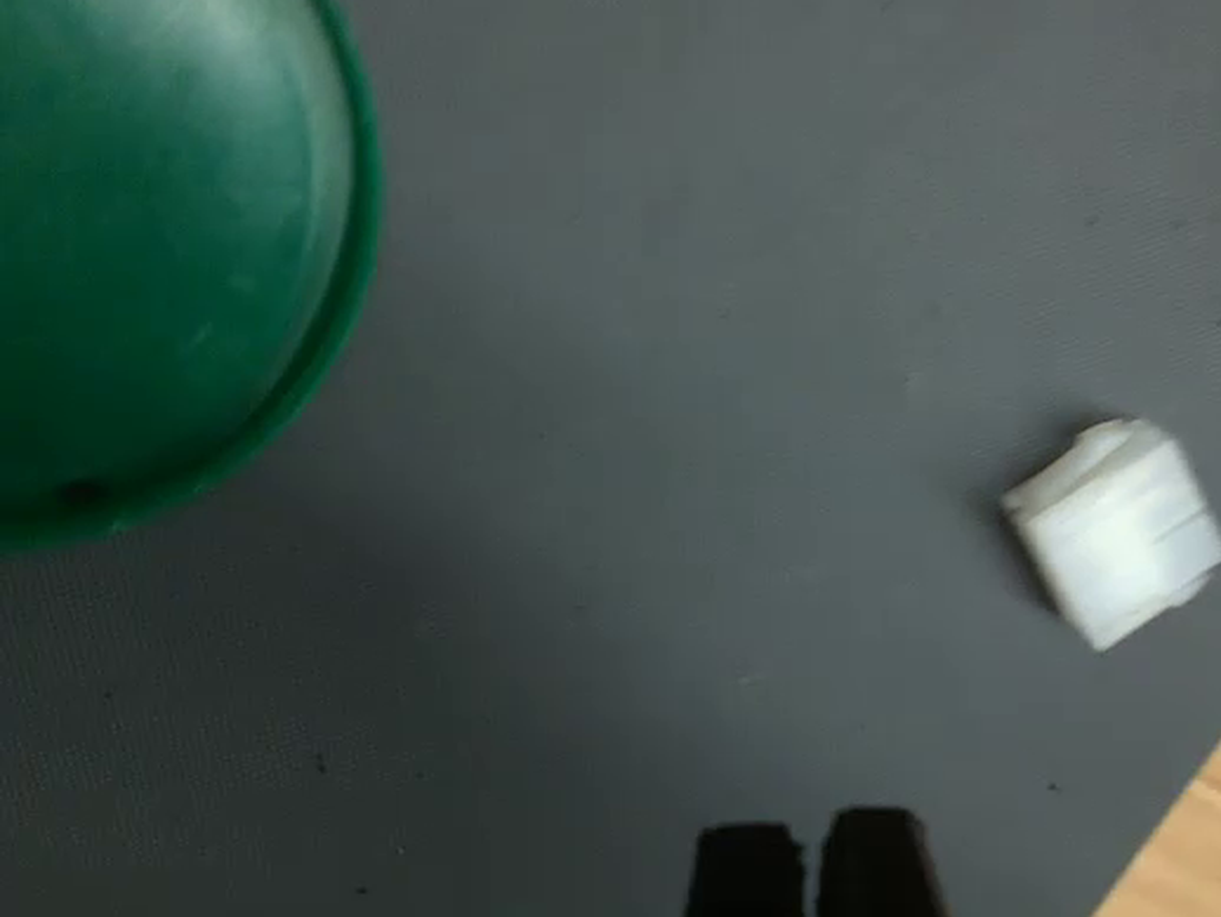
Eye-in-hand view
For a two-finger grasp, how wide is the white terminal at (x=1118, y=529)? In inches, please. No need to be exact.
1 in

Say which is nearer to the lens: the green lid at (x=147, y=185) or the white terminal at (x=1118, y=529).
the green lid

